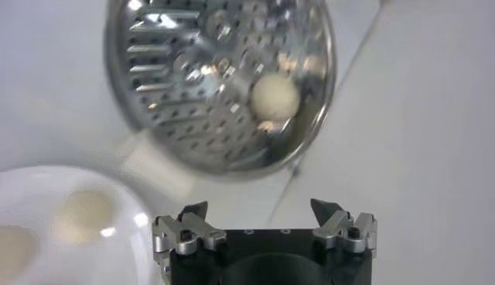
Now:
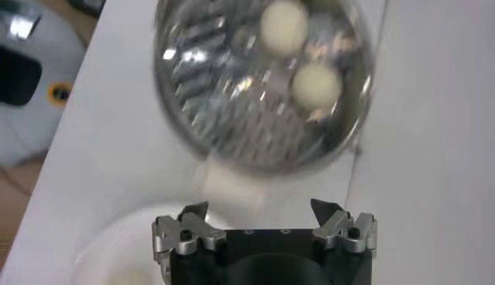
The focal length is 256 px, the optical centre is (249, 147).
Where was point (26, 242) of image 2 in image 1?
out of view
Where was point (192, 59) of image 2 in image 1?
[159, 20]
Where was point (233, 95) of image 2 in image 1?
[191, 76]
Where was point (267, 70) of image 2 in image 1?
[232, 65]
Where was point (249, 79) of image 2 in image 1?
[212, 66]
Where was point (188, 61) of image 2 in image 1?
[153, 21]
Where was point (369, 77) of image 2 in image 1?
[324, 106]
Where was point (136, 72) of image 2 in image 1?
[90, 13]
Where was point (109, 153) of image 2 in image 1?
[24, 92]
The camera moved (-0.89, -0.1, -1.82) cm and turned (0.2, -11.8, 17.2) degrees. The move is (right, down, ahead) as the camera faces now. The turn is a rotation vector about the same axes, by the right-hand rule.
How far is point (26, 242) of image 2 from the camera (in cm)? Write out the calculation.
Match in image 1: out of view, so can't triangulate
Depth ≈ 39.7 cm
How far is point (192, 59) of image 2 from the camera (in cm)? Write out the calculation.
Match in image 1: (159, 20)
Lens distortion: small
Without the rotation = (159, 20) rotated by (-0.2, 11.8, -17.2) degrees = (184, 52)
Parallax in x = 184 - 192 = -8 px, too small to triangulate
Depth ≈ 34.8 cm
